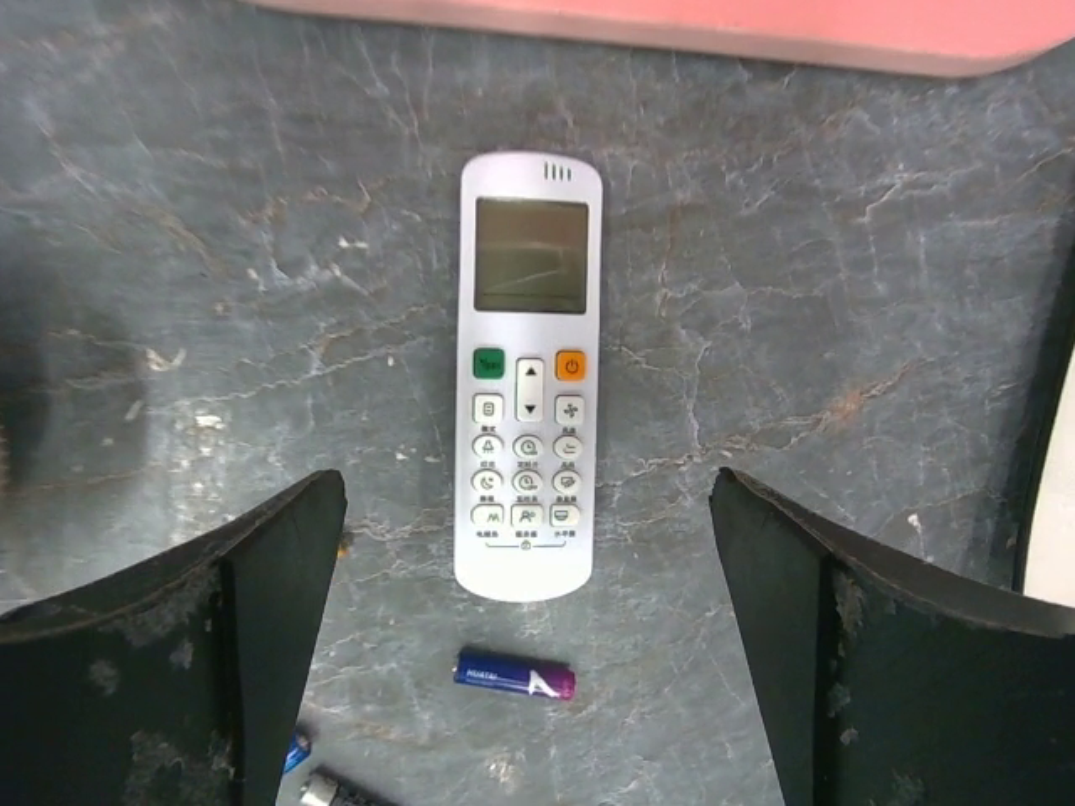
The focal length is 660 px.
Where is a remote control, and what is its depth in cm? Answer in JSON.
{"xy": [524, 375], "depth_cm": 21.0}
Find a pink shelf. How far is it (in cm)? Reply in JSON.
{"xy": [672, 26], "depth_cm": 21.0}
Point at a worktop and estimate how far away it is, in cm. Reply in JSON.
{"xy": [840, 252], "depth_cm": 24.9}
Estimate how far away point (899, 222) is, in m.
0.253
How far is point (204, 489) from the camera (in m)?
0.218
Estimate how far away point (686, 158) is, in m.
0.238
